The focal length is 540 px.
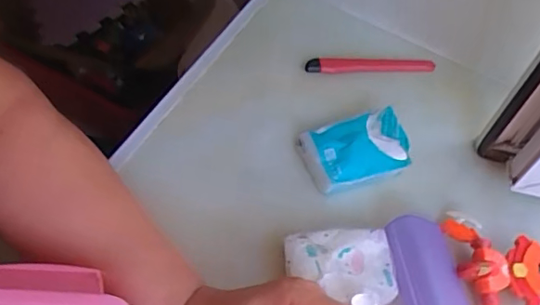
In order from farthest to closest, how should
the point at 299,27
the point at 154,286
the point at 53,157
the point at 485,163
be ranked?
the point at 299,27 → the point at 485,163 → the point at 53,157 → the point at 154,286

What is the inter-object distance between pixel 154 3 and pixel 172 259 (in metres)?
1.116

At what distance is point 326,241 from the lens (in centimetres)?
38.3

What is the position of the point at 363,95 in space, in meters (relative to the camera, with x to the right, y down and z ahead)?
(0.083, -0.051, 0.479)

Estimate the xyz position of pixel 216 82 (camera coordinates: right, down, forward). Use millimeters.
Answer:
(-48, -64, 491)

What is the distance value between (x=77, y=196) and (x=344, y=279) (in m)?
0.185

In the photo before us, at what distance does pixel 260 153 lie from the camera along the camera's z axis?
0.443m

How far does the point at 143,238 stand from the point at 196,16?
1058mm

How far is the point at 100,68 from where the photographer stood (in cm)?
133.5

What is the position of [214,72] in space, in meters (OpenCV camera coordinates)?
(-0.051, -0.074, 0.497)

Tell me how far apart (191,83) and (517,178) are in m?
0.282

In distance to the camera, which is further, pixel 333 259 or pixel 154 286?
pixel 333 259

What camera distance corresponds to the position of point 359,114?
0.456m

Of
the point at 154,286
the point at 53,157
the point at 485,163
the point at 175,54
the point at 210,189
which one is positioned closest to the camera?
the point at 154,286

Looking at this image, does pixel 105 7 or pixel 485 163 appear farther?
pixel 105 7

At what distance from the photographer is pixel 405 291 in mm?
384

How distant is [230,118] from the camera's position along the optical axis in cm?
46.8

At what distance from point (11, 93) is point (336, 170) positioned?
0.771 ft

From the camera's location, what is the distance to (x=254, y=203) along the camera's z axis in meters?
0.418

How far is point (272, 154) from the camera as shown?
1.454ft

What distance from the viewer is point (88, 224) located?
0.337 m

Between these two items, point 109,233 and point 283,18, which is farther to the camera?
point 283,18

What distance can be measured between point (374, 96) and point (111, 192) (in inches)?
9.51
